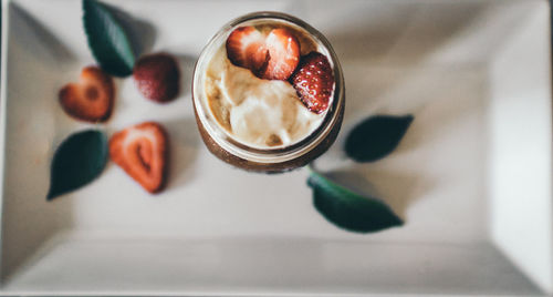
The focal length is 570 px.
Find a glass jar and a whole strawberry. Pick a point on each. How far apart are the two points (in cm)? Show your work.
Glass jar: at (267, 154), depth: about 29.7 cm
Whole strawberry: at (314, 81), depth: about 30.2 cm
Offset in the image plane: about 4.6 cm
Depth offset = 30.2 - 29.7 = 0.5 cm
Total distance = sqrt(offset in the image plane^2 + depth offset^2) = sqrt(4.6^2 + 0.5^2) = 4.6 cm
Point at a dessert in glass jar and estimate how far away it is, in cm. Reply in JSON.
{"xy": [268, 93], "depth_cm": 29.4}
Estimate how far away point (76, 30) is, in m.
0.374
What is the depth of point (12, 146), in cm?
36.9
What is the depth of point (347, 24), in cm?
37.1
